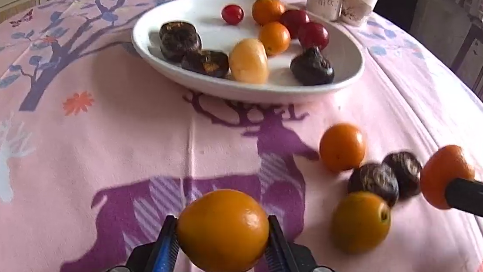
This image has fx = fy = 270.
Looking at the picture, would you say the paper cup is left or right of the yellow-orange citrus fruit at (224, 231)?
Options: right | left
=> right
In this wrist-camera shot, is the white oval plate at (348, 62) to the right or the left of the yellow-orange citrus fruit at (224, 231)?
Options: right | left
=> right
When the yellow-orange citrus fruit at (224, 231) is the comparison point, does the white oval plate at (348, 62) sit farther from the camera or closer to it?
Options: closer | farther
=> farther
Does the width of the yellow-orange citrus fruit at (224, 231) exceed 5.1 cm?
Options: No | Yes
=> No
With the paper cup as the fixed target, is the white oval plate at (348, 62) moved down or up in the image?
Options: down | up
=> up
